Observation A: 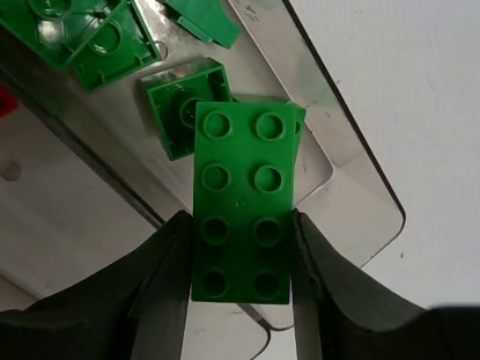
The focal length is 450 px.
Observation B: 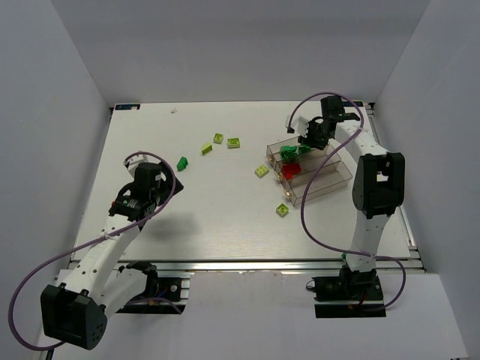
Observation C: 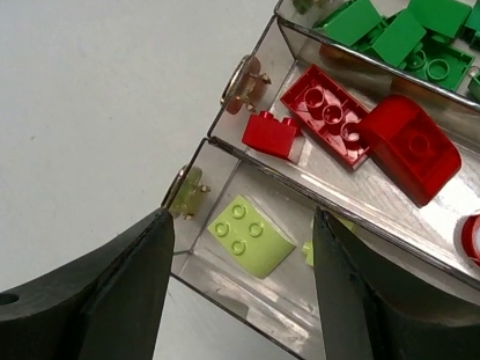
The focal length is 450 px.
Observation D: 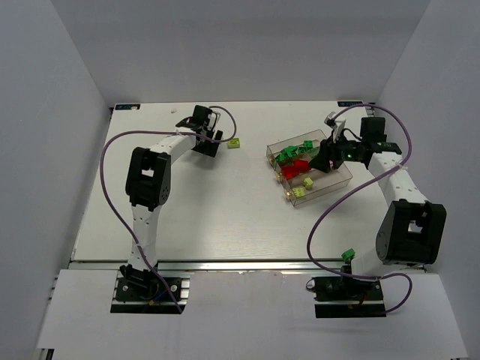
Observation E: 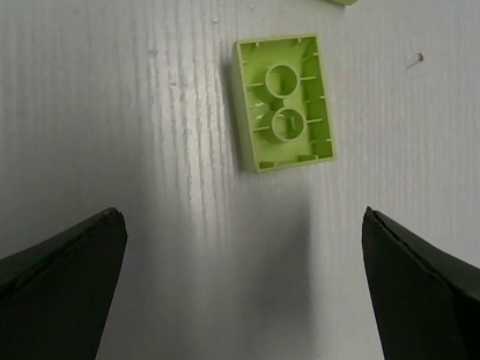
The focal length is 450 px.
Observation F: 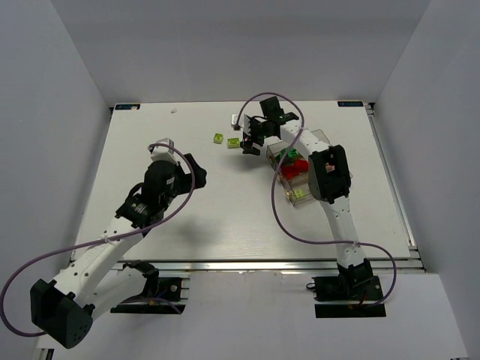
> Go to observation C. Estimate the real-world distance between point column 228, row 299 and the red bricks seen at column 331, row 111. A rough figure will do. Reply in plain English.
About 133 mm.
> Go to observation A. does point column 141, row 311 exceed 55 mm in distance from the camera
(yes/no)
Yes
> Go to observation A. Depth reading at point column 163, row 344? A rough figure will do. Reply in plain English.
Looks like 103 mm.
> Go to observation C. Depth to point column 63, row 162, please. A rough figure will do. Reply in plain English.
Somewhere near 364 mm.
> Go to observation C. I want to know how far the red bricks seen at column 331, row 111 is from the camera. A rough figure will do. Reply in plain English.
About 287 mm from the camera.
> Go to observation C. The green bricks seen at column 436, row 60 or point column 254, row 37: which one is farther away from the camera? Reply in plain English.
Point column 254, row 37 is the more distant one.
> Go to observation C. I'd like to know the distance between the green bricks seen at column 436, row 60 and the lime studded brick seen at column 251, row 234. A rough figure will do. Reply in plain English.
Somewhere around 160 mm.
